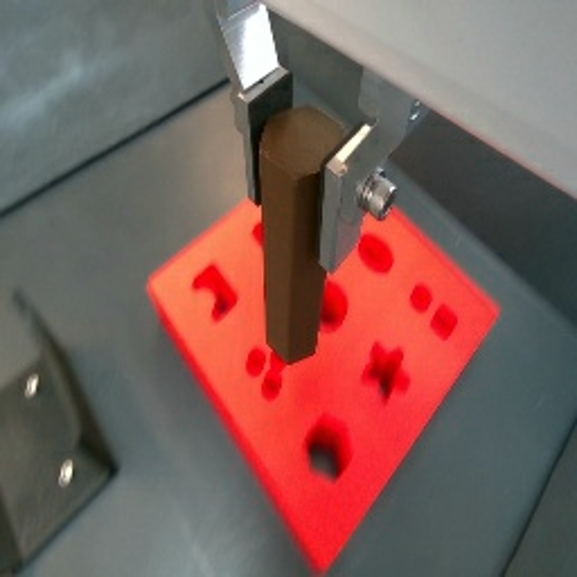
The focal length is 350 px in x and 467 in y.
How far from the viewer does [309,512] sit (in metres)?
0.243

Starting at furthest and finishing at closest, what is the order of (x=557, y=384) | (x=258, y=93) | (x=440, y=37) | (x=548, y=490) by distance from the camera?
(x=557, y=384), (x=548, y=490), (x=258, y=93), (x=440, y=37)

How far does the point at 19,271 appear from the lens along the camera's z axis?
0.378 m

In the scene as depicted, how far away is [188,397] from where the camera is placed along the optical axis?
0.326 metres

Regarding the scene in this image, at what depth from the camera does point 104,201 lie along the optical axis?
1.395 feet

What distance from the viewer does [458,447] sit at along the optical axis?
31.5 centimetres

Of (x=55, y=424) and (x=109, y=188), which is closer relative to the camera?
(x=55, y=424)

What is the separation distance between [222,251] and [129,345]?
0.116 meters

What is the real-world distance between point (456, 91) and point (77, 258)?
41.4 centimetres

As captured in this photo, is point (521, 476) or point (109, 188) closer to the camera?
point (521, 476)

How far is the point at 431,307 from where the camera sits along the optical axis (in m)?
0.318

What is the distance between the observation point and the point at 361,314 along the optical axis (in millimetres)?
312

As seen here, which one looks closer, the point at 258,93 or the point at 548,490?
the point at 258,93

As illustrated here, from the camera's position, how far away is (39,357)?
330 millimetres

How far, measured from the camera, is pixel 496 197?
372mm

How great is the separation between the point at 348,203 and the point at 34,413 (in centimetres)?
32.4

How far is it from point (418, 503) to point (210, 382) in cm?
19.0

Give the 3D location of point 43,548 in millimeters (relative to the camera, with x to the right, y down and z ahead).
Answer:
(-185, 152, 270)

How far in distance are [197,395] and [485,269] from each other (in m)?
0.335

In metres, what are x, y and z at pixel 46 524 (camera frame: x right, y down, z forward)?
(-0.184, 0.138, 0.272)

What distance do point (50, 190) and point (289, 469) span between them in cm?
38.9

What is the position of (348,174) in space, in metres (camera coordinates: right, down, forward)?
(0.021, -0.026, 0.109)

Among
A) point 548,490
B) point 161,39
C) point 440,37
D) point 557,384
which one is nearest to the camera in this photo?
point 440,37
